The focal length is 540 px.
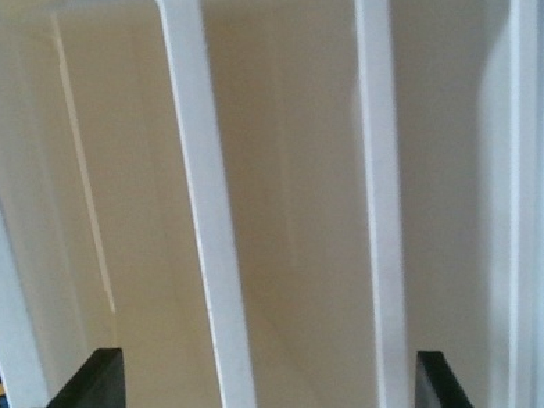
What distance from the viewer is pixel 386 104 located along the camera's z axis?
0.637 feet

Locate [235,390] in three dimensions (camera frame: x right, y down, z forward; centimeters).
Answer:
(-1.3, 6.5, 19.3)

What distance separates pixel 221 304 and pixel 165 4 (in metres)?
0.095

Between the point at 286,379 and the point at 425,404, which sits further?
the point at 286,379

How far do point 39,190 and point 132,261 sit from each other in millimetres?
316

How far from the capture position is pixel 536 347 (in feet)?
0.806

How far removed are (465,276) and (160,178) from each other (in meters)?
0.320

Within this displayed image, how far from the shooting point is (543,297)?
235 mm

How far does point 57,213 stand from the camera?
0.258 m

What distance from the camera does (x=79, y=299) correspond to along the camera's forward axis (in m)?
0.293

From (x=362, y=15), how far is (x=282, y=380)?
285 mm

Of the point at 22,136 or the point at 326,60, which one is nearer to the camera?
the point at 22,136

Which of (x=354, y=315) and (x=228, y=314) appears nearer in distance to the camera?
(x=228, y=314)

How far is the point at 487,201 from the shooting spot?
245 mm

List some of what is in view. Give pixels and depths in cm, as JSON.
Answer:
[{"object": "white slats", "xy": [219, 260], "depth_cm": 17.6}]

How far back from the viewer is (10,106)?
184 millimetres

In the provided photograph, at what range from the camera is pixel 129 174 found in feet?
1.647

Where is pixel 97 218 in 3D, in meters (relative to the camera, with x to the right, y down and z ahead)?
(-0.159, 0.013, 0.501)
